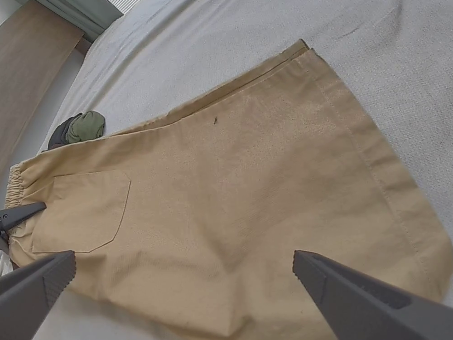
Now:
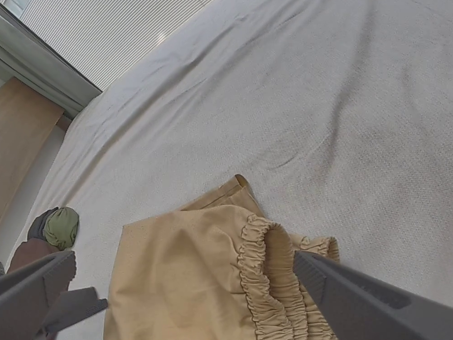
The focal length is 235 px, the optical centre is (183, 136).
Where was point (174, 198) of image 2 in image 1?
[221, 77]
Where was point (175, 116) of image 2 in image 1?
[216, 11]
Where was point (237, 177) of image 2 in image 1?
[302, 41]
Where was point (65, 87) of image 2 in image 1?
[86, 8]
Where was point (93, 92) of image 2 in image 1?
[115, 14]
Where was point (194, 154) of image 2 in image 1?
[243, 37]
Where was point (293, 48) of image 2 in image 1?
out of view
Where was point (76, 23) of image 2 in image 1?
out of view
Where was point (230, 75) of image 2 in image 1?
out of view
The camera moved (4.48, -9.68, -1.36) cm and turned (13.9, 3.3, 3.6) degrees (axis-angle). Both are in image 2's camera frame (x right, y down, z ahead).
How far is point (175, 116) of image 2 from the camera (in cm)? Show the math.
Match in image 1: (216, 11)
Lens distortion: too large to triangulate
Depth by eye ≈ 49.6 cm
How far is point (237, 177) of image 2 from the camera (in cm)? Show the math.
Match in image 1: (302, 41)
Lens distortion: too large to triangulate
Depth by eye ≈ 26.4 cm
